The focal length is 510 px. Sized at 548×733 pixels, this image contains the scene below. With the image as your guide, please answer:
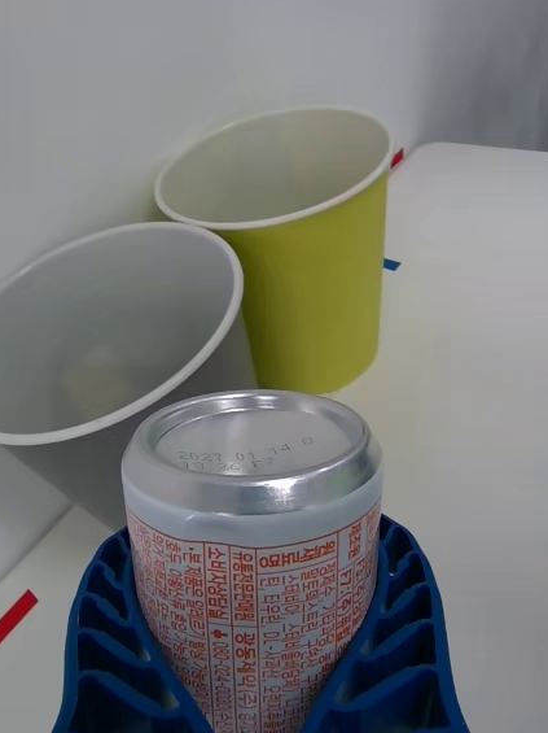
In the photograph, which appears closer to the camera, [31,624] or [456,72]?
[31,624]

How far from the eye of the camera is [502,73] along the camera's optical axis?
0.99 m

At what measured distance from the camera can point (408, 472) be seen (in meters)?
0.46

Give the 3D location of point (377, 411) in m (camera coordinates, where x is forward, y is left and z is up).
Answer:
(0.514, -0.104, -0.045)

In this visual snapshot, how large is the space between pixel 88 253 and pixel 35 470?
0.18m

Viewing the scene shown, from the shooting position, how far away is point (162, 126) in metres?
0.46

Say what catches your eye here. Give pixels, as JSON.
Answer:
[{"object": "can", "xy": [253, 554]}]

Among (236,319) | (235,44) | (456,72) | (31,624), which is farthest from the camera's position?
(456,72)

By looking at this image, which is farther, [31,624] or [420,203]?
[420,203]

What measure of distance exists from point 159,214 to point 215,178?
0.225ft

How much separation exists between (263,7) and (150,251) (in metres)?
0.29

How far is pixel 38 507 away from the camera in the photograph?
0.48 m

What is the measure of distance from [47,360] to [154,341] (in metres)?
0.09

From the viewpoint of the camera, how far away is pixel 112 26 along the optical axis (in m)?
0.39

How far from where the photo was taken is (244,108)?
1.725 feet

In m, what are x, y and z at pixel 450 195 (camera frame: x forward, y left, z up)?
(0.755, -0.261, 0.253)

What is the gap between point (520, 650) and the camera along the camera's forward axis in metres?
0.35

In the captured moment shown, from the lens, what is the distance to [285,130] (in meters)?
0.51
